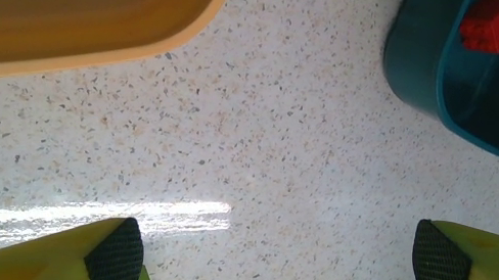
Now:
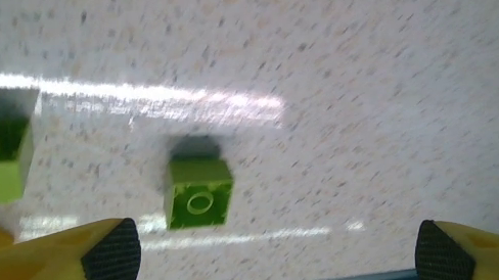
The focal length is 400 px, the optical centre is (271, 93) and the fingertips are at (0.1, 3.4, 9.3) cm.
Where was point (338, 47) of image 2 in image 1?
[233, 158]
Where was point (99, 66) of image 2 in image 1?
[30, 196]
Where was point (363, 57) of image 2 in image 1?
[255, 164]
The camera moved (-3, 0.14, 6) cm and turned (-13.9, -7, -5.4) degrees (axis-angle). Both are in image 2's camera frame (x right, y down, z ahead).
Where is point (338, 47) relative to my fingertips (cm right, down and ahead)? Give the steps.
Same point in image 1: (233, 158)
Lens distortion: small
Corrected for the turn = (233, 158) rotated by (13.9, 7, 5.4) degrees = (281, 59)
Disparity in x = 281 - 338 = -57 px
Pixels from centre = 281 - 271 = 10 px
Depth = (focal length * move right - pixels from centre * move ahead) / disparity = (400 * (-3) - 10 * 6) / (-57) = (-1200 - 60) / (-57) = -1260 / (-57) = 22.1 cm
Right of the camera = (x - centre x) * depth / focal length = (338 - 271) * 22.1 / 400 = 3.7 cm
Down from the camera = (y - centre y) * depth / focal length = (47 - 93) * 22.1 / 400 = -2.5 cm
Offset = (right, down, depth) - fingertips = (3.7, -2.5, 22.1) - (0.1, 3.4, 9.3) = (3.6, -5.9, 12.8) cm
Between the fingers? no
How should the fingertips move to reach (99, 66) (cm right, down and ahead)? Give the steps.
Same point in image 1: (30, 196)
Lens distortion: small
Corrected for the turn = (30, 196) rotated by (13.9, 7, 5.4) degrees = (94, 75)
Disparity in y = 75 - 66 = 9 px, too small to triangulate
Estimated depth ~ 17.7 cm
Right of the camera = (x - centre x) * depth / focal length = (99 - 271) * 17.7 / 400 = -7.6 cm
Down from the camera = (y - centre y) * depth / focal length = (66 - 93) * 17.7 / 400 = -1.2 cm
Offset = (right, down, depth) - fingertips = (-7.6, -1.2, 17.7) - (0.1, 3.4, 9.3) = (-7.7, -4.6, 8.4) cm
Between the fingers? no
